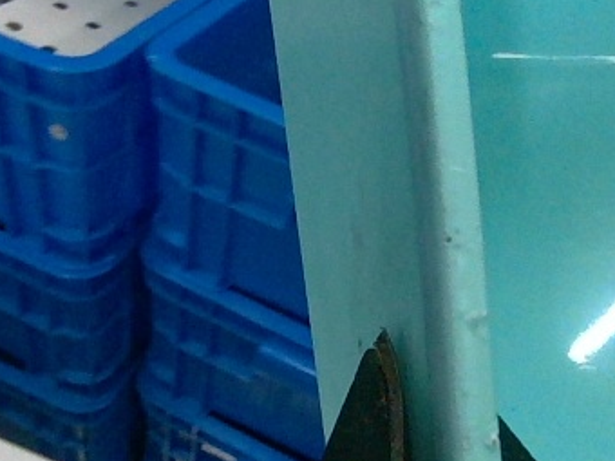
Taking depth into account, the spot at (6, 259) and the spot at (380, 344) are 460 mm apart.
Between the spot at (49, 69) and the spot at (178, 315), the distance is 208 mm.
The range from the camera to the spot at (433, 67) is 61 mm.
